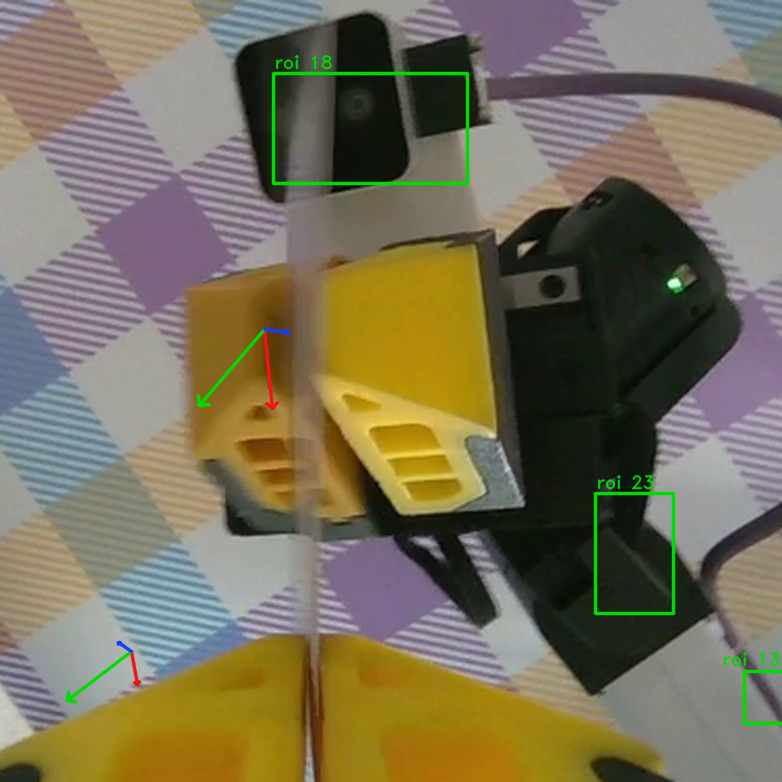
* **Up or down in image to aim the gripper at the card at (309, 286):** Up
